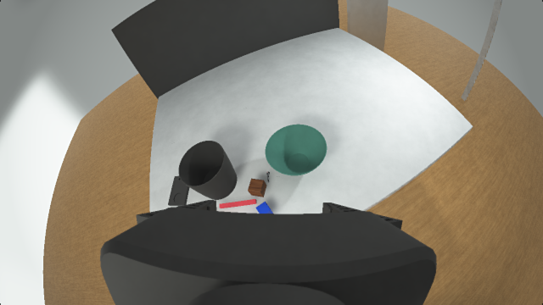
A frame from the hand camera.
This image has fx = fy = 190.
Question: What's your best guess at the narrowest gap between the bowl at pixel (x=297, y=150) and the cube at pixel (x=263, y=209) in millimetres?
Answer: 79

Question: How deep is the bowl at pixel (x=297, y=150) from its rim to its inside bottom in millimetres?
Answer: 69

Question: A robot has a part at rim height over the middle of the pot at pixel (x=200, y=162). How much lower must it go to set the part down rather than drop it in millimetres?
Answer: 109

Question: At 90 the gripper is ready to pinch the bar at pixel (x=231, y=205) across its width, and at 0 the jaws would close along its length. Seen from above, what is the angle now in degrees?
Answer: 6

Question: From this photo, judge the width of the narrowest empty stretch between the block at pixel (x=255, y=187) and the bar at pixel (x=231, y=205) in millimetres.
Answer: 10

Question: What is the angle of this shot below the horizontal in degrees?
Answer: 54

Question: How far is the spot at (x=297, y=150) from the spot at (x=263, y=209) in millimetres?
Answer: 192

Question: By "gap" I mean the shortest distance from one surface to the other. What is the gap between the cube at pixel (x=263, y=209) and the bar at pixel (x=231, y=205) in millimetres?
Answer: 19

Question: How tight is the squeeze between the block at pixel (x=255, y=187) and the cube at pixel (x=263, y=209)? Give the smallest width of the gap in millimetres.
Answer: 23

